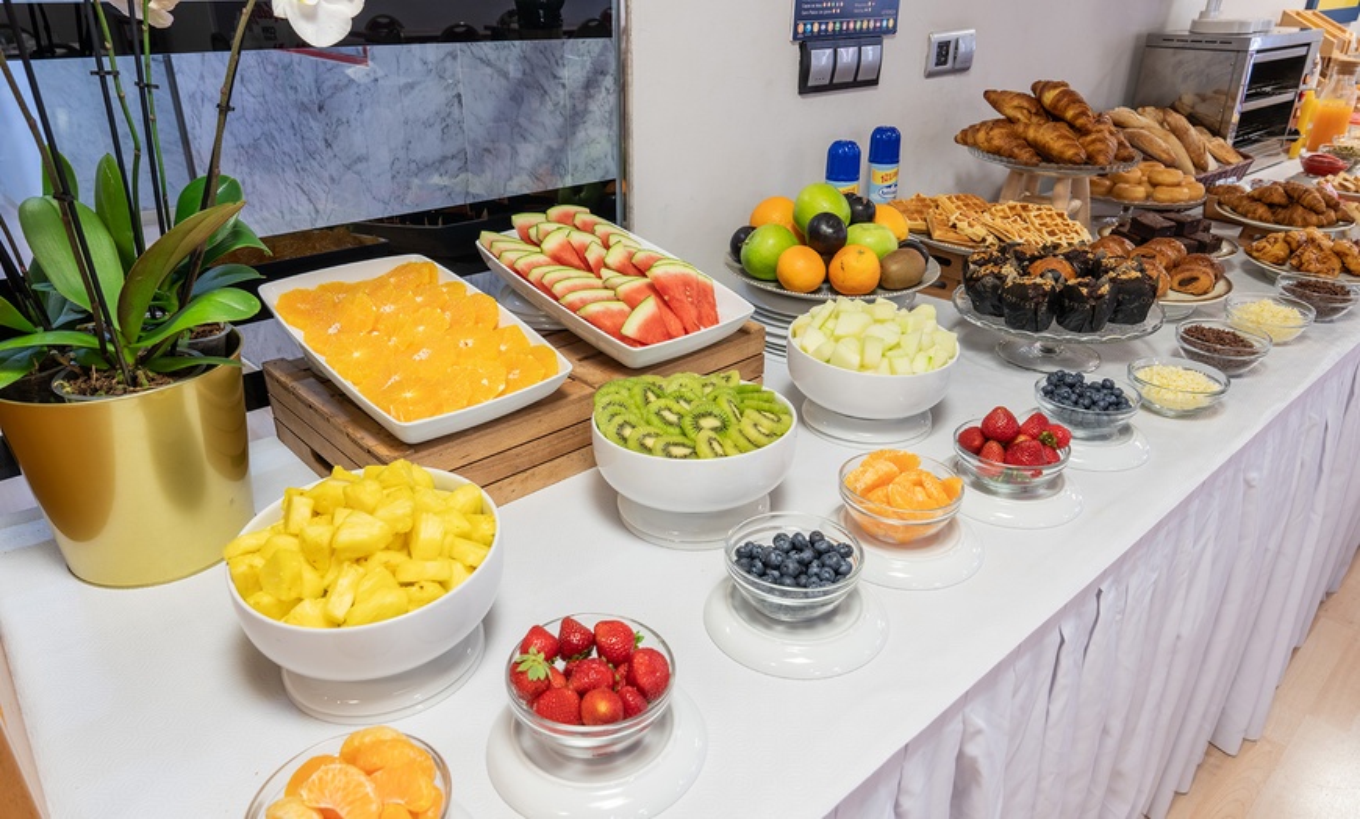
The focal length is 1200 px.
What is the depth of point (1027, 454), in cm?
128.8
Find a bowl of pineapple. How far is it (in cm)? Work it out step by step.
Position in the image: (368, 586)
Endpoints: (252, 643), (499, 527)
Size in the image = √((499 - 252)² + (643 - 527)²) = 273 px
Actual size ≈ 22.2 cm
Depth = focal length · actual size / size in the image = 1200 · 22.2 / 273 = 97.6 cm
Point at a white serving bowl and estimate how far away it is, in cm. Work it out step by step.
Position in the image: (382, 635)
Endpoints: (257, 647), (497, 588)
Size in the image = √((497 - 257)² + (647 - 588)²) = 247 px
Actual size ≈ 19.7 cm
Depth = focal length · actual size / size in the image = 1200 · 19.7 / 247 = 95.7 cm
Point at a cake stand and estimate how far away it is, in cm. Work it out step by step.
Position in the image: (1055, 339)
Endpoints: (963, 319), (1159, 329)
Size in the image = √((1159 - 963)² + (329 - 319)²) = 196 px
Actual size ≈ 27.2 cm
Depth = focal length · actual size / size in the image = 1200 · 27.2 / 196 = 166.5 cm
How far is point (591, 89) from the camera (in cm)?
164.8
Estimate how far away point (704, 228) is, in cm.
189.2
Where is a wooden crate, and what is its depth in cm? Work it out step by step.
Position in the image: (490, 444)
Endpoints: (283, 439), (762, 374)
Size in the image = √((762 - 283)² + (439 - 374)²) = 483 px
Actual size ≈ 52.2 cm
Depth = focal length · actual size / size in the image = 1200 · 52.2 / 483 = 129.7 cm
